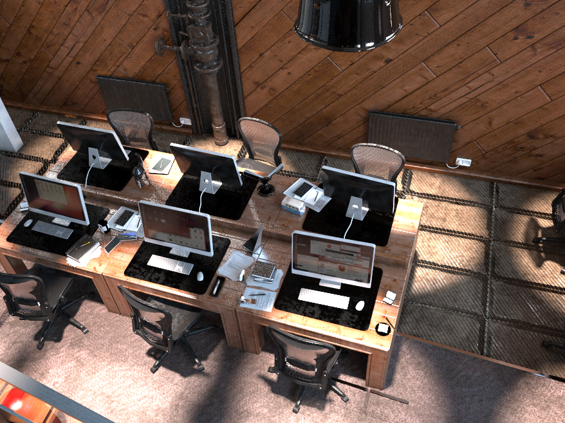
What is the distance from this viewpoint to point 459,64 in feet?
19.8

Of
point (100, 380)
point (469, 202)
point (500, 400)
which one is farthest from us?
point (469, 202)

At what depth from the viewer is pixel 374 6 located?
215 centimetres

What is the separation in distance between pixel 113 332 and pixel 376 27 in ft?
15.1

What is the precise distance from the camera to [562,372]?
528cm

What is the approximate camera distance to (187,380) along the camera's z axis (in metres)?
5.43

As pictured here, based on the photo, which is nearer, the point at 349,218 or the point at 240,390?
the point at 240,390

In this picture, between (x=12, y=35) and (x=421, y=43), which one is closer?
(x=421, y=43)

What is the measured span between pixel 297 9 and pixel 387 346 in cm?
364

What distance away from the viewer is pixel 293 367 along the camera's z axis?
4.88 metres

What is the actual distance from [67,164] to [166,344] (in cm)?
261

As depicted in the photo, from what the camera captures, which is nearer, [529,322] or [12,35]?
[529,322]

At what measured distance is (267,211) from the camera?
584 cm

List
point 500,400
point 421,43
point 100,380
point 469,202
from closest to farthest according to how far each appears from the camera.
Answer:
point 500,400
point 100,380
point 421,43
point 469,202

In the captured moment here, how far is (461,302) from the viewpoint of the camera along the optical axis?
5843 millimetres

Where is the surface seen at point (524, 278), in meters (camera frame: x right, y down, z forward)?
(2.53, 0.69, 6.00)

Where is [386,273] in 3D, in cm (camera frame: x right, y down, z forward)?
(95, 57, 524)

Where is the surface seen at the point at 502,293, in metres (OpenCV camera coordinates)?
(2.25, 0.84, 5.90)

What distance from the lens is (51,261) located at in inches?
220

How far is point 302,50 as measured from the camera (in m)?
6.47

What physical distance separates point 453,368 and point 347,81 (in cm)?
333

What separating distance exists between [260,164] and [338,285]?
2.17 metres

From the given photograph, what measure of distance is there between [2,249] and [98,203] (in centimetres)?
104
